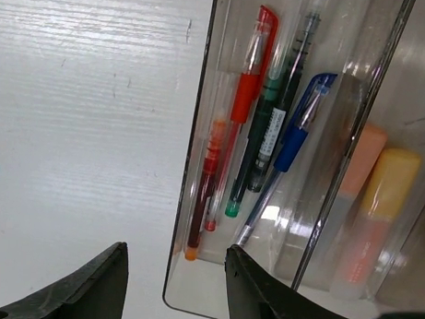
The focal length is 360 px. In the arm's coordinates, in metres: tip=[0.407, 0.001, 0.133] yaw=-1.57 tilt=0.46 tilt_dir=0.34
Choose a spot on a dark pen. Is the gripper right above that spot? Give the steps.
Dark pen: at (274, 115)
Going straight down, the gripper lands at: (208, 166)
Gap right in the picture ≈ 0.040 m
Gap up in the picture ≈ 0.035 m
Picture right, in the arm's axes = (cos(yaw), sin(yaw)) = (cos(-1.57), sin(-1.57)) = (0.001, -1.000)
Picture up, in the arm's axes = (-sin(yaw), cos(yaw)) = (1.000, 0.001)
Move = gap right · picture right + gap up · picture up = 0.040 · (0.001, -1.000) + 0.035 · (1.000, 0.001) = (0.035, -0.040) m
Goal = tip + move = (0.407, 0.001) + (0.035, -0.040) = (0.442, -0.039) m
Length of the move = √(0.035² + (-0.040)²) = 0.053 m
Lined up (within 0.02 m)? 0.053 ≥ 0.02, so no
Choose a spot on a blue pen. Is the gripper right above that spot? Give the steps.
Blue pen: at (292, 143)
Going straight down, the gripper lands at: (208, 166)
Gap right in the picture ≈ 0.053 m
Gap up in the picture ≈ 0.019 m
Picture right, in the arm's axes = (cos(yaw), sin(yaw)) = (cos(-1.57), sin(-1.57)) = (0.001, -1.000)
Picture up, in the arm's axes = (-sin(yaw), cos(yaw)) = (1.000, 0.001)
Move = gap right · picture right + gap up · picture up = 0.053 · (0.001, -1.000) + 0.019 · (1.000, 0.001) = (0.019, -0.053) m
Goal = tip + move = (0.407, 0.001) + (0.019, -0.053) = (0.426, -0.052) m
Length of the move = √(0.019² + (-0.053)²) = 0.056 m
Lined up (within 0.02 m)? 0.056 ≥ 0.02, so no
